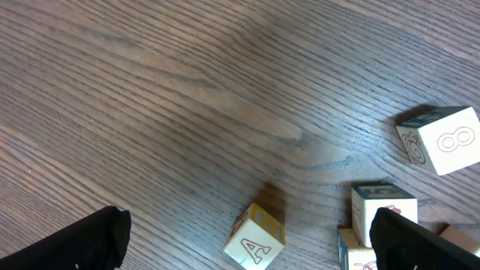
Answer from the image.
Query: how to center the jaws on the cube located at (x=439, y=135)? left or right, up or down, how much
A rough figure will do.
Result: 113 mm right; 12 mm up
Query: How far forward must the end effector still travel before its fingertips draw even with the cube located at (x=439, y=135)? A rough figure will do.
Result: About 52 mm
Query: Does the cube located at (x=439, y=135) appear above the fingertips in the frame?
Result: Yes
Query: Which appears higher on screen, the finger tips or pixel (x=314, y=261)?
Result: The finger tips
